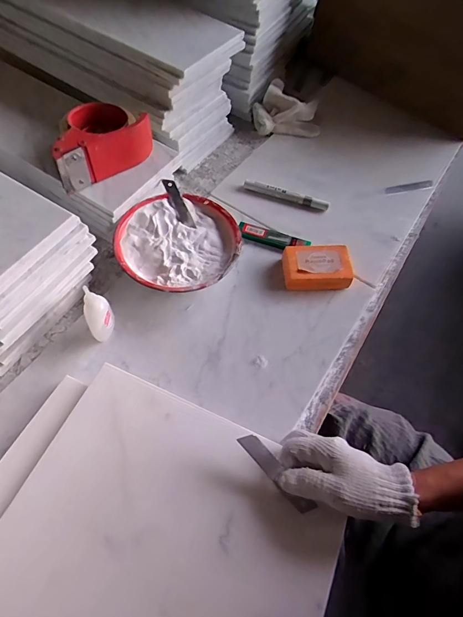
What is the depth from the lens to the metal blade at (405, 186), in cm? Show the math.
Opposite edges: (384, 191), (432, 183)
Real span parallel to the image plane ≈ 8.8 cm
Apparent span = √((432 − 384)² + (191 − 183)²) = 49 px
Focal length ≈ 380 px
Depth = focal length × real span / apparent span = 380 × 8.8 / 49 = 68.2 cm
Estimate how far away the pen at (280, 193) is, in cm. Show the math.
Opposite edges: (243, 184), (328, 208)
Real span parallel to the image plane ≈ 14.7 cm
Apparent span = √((328 − 243)² + (208 − 184)²) = 88 px
Depth = focal length × real span / apparent span = 380 × 14.7 / 88 = 63.5 cm
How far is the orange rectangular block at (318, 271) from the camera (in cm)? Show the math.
Opposite edges: (282, 268), (352, 267)
Real span parallel to the image plane ≈ 10.1 cm
Apparent span = √((352 − 282)² + (268 − 267)²) = 70 px
Depth = focal length × real span / apparent span = 380 × 10.1 / 70 = 54.8 cm
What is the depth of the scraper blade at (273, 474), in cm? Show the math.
Opposite edges: (244, 436), (309, 511)
Real span parallel to the image plane ≈ 9.9 cm
Apparent span = √((309 − 244)² + (511 − 436)²) = 99 px
Depth = focal length × real span / apparent span = 380 × 9.9 / 99 = 38.0 cm
